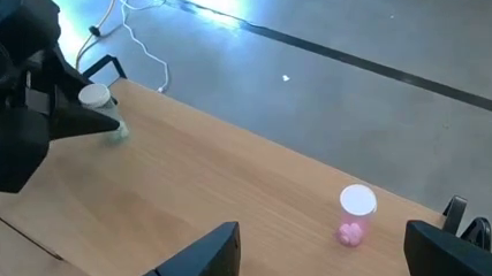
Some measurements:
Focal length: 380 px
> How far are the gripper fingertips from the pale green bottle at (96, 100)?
0.315 m
